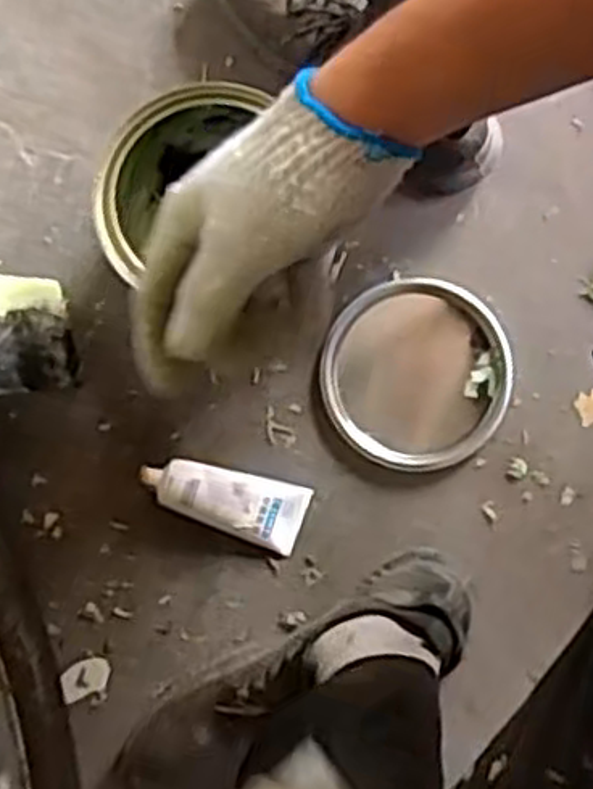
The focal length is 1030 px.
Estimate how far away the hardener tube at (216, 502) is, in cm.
78.1
